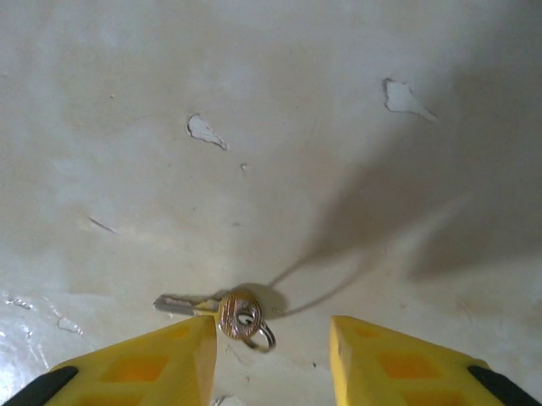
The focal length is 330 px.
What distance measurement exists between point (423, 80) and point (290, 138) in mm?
36

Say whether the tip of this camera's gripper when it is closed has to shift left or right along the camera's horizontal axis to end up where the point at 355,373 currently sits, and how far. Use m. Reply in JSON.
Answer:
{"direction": "right", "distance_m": 0.017}

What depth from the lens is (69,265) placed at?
0.338 ft

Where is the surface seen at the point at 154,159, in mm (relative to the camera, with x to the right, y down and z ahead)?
(-32, -13, 92)

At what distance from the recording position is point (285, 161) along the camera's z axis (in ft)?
0.29

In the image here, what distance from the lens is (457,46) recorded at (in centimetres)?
7.9

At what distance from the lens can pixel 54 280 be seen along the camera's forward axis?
10.5 centimetres

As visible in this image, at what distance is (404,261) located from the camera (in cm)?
9.6

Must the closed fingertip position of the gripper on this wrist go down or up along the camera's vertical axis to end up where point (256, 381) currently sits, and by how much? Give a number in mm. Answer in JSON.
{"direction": "down", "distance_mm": 24}

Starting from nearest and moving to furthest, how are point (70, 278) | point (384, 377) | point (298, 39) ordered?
1. point (384, 377)
2. point (298, 39)
3. point (70, 278)

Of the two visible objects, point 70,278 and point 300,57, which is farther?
point 70,278

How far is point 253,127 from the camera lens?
8.8 centimetres

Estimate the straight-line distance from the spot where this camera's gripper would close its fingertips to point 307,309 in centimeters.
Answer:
1.4

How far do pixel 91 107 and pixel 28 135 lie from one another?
0.02 meters

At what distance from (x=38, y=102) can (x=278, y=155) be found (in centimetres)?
6.6

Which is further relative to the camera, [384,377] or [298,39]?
[298,39]

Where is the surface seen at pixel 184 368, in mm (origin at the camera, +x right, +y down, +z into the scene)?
(-17, 31, 64)

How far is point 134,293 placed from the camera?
0.342 ft

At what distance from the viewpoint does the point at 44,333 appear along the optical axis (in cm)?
11.1

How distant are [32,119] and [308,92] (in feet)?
0.25

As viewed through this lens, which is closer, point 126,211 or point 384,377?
point 384,377

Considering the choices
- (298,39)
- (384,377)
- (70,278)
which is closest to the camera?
(384,377)

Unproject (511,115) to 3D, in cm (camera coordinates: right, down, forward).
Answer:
(6.0, -2.3, 8.3)

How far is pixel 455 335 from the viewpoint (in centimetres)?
10.2

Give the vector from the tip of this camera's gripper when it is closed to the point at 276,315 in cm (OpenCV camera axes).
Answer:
(0.1, -0.2, 1.0)

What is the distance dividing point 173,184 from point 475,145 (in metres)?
0.08
